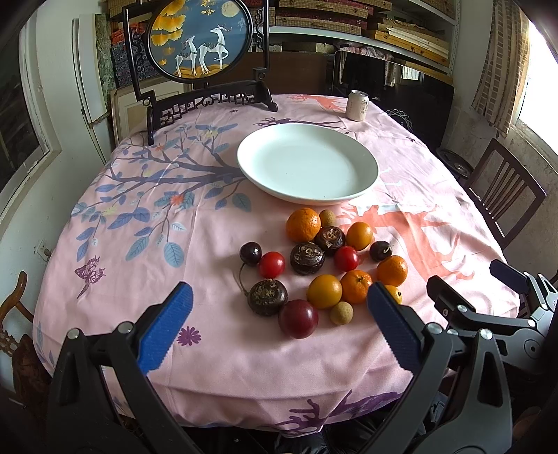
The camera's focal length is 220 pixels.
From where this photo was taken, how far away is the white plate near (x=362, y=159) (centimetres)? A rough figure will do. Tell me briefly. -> The depth is 39 cm.
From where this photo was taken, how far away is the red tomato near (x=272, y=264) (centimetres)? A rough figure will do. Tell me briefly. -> The depth is 23 cm.
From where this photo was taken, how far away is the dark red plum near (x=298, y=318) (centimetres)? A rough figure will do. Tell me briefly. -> The depth is 18 cm.
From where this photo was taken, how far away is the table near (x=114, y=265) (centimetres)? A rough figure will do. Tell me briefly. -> The depth is 24 cm.
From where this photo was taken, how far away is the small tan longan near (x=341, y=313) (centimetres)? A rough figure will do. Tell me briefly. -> The depth is 20 cm.
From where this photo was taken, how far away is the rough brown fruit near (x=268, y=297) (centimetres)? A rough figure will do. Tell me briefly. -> The depth is 21 cm.
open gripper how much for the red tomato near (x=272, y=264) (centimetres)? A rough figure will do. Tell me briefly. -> Somewhere near 3 cm.
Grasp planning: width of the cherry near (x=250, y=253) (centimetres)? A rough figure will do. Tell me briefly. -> It measures about 3 cm.
